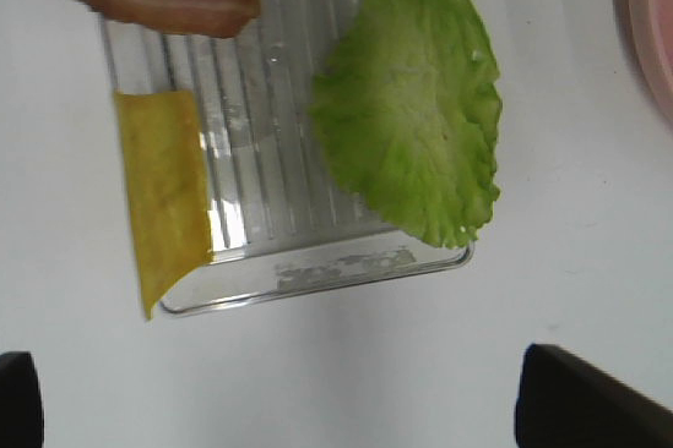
Left or right: which way must the jaws travel to line up with the pink round plate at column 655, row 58? right
Ignoring left-right and up-down, how far ahead of the fingers along the approach axis is the pink round plate? Give it in millimeters. Roughly is fine. 164 millimetres
Up or down from the gripper's aim in the wrist cam: how far to the pink round plate? Give it in millimeters. Roughly is fine. 50 millimetres up
